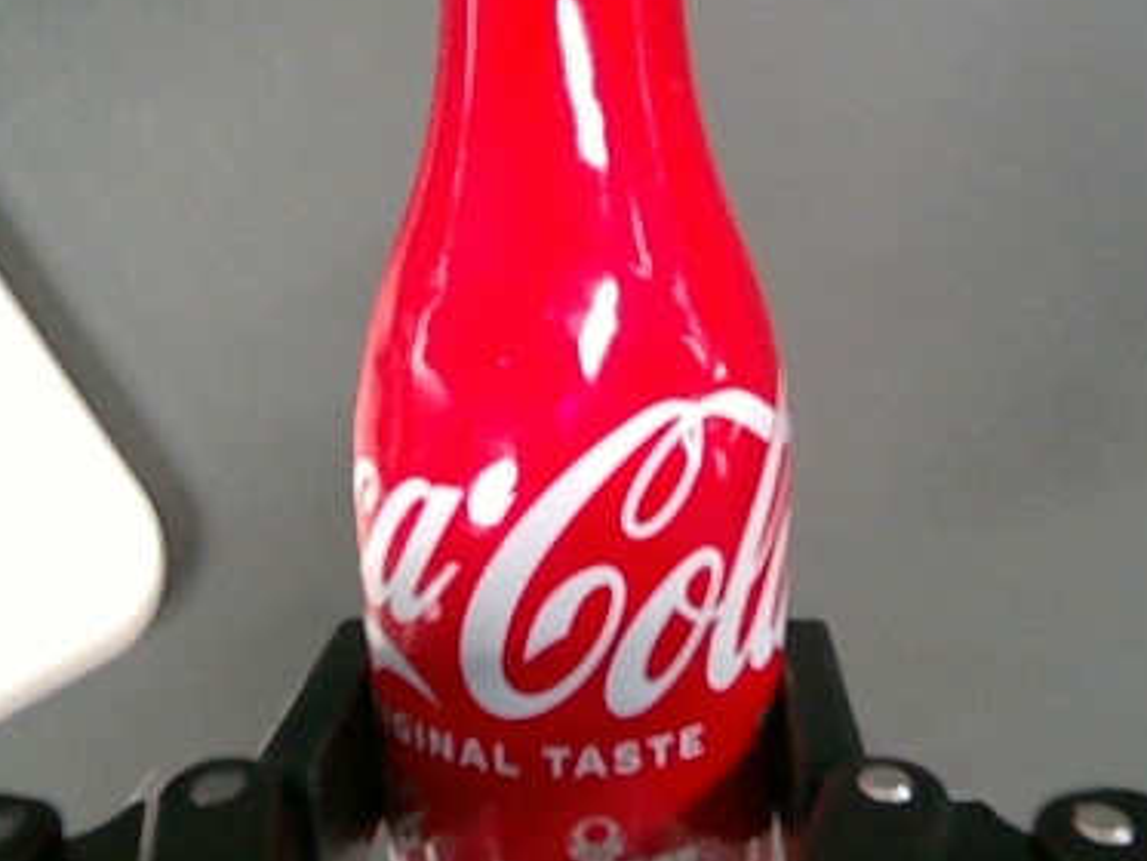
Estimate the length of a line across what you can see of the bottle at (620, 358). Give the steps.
True span ≈ 4.5 cm
Edges: (364, 358), (776, 358)
Span in pixels = 776 − 364 = 412 px
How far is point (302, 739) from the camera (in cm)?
11.9
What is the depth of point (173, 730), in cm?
38.5
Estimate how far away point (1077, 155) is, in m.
0.37
